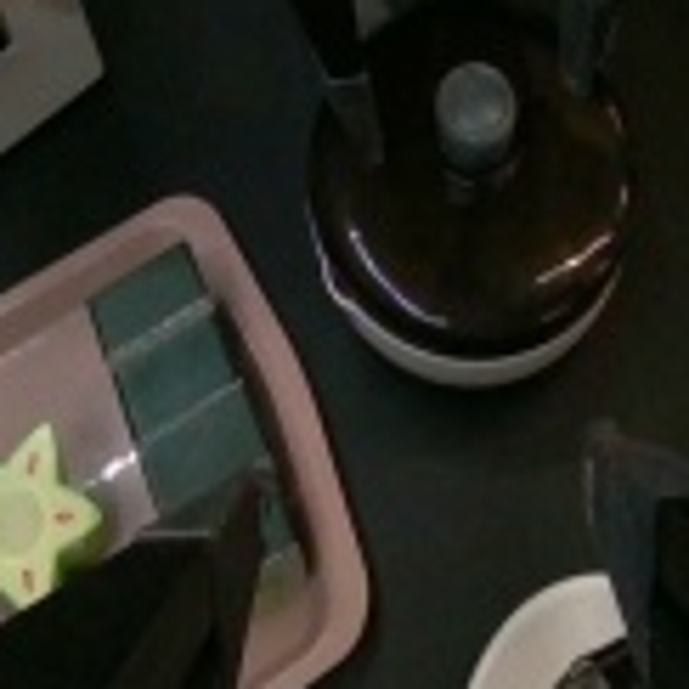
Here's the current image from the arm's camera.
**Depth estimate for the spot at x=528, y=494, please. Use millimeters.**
That's 308 mm.

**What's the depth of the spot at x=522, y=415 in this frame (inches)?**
Roughly 12.5 in.

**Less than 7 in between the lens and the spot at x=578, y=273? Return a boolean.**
False

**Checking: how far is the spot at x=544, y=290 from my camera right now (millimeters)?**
That's 281 mm.

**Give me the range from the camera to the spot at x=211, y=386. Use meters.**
Around 0.285 m.

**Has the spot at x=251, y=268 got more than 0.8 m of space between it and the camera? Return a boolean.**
False

